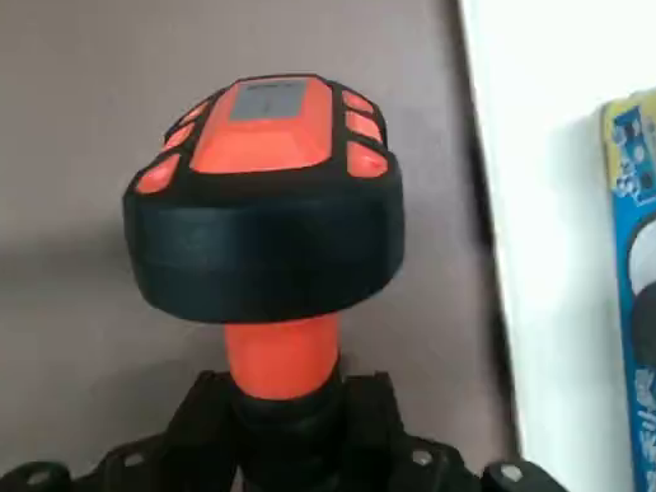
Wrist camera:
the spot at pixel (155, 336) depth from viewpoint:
8 inches.
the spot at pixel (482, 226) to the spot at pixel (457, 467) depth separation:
3 inches.
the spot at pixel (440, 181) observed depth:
8 inches.
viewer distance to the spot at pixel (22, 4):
7 inches.
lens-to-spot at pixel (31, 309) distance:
8 inches.
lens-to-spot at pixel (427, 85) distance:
7 inches.
